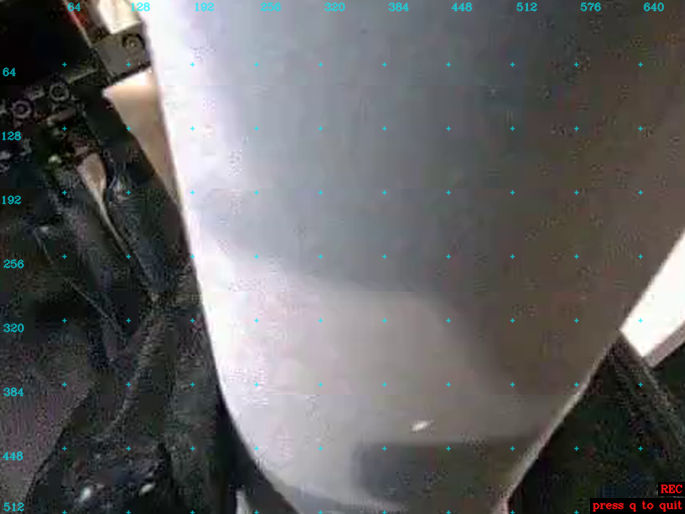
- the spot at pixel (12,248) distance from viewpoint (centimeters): 22.8
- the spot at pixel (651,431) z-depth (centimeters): 7.0
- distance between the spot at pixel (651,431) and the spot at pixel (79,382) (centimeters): 17.4
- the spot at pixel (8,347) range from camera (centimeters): 20.6
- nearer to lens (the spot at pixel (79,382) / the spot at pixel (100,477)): spot at pixel (100,477)
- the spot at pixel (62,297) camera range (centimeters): 21.7
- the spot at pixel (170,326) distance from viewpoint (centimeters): 8.1
